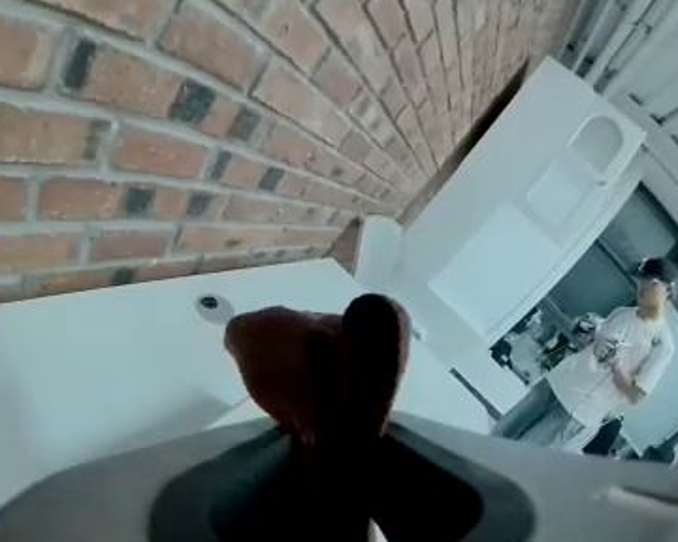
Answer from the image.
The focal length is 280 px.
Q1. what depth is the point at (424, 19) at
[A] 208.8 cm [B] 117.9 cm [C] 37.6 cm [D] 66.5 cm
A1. [C] 37.6 cm

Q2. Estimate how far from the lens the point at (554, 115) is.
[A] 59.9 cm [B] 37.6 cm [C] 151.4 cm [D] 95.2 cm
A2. [D] 95.2 cm

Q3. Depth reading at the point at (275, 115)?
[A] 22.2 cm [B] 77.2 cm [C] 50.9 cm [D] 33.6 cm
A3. [D] 33.6 cm

